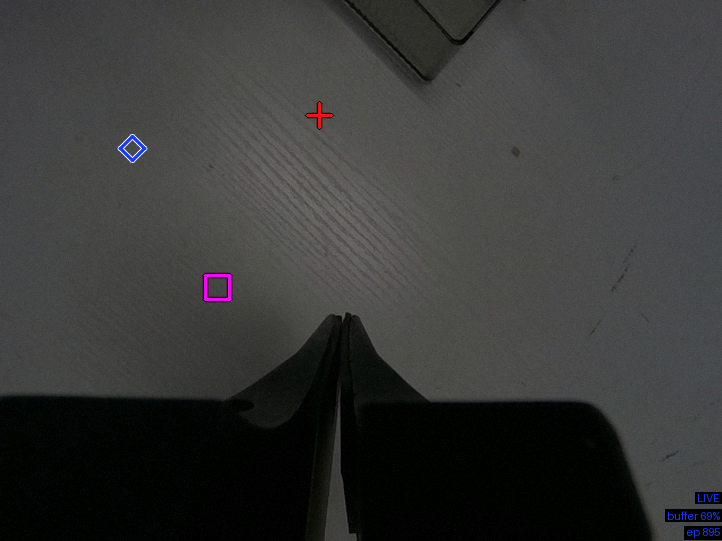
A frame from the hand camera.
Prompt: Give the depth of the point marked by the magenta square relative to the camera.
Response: 25.1 cm

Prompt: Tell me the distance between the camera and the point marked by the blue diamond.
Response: 24.3 cm

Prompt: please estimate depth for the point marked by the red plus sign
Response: 26.1 cm

